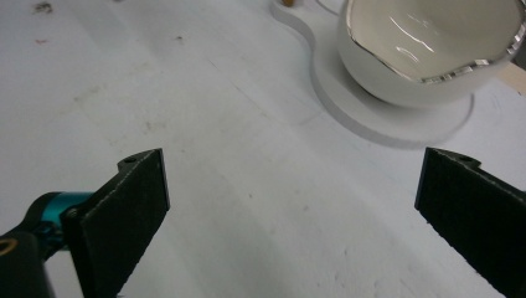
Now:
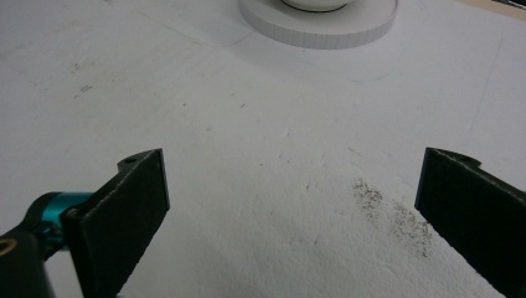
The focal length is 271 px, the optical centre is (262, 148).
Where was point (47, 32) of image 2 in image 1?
[120, 74]
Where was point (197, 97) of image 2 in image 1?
[263, 188]
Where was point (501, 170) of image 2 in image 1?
out of view
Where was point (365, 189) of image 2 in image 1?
out of view
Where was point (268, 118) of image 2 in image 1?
[329, 228]
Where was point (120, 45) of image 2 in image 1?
[190, 104]
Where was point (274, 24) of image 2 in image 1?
[346, 112]
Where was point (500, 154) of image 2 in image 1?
out of view
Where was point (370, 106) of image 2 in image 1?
[426, 229]
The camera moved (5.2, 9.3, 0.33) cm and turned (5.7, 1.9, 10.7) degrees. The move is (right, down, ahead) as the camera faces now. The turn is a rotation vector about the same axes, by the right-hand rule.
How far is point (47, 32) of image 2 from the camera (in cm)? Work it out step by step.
Match in image 1: (120, 74)
Lens distortion: small
Without the rotation = (120, 74) rotated by (-5.7, -1.9, -10.7) degrees = (102, 129)
Shift in y = 129 - 32 = 97 px
Pixels from centre = 129 - 148 = -19 px
Depth = (focal length × move down - pixels from centre × move ahead) / shift = (271 × 9.3 - (-19) × 0.33) / 97 = (2520.3 - (-6.27)) / 97 = 2526.57 / 97 = 26.0 cm
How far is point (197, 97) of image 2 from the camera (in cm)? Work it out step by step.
Match in image 1: (263, 188)
Lens distortion: small
Without the rotation = (263, 188) rotated by (-5.7, -1.9, -10.7) degrees = (264, 216)
Shift in y = 216 - 97 = 119 px
Pixels from centre = 216 - 148 = 68 px
Depth = (focal length × move down - pixels from centre × move ahead) / shift = (271 × 9.3 - 68 × 0.33) / 119 = (2520.3 - 22.44) / 119 = 2497.86 / 119 = 21.0 cm
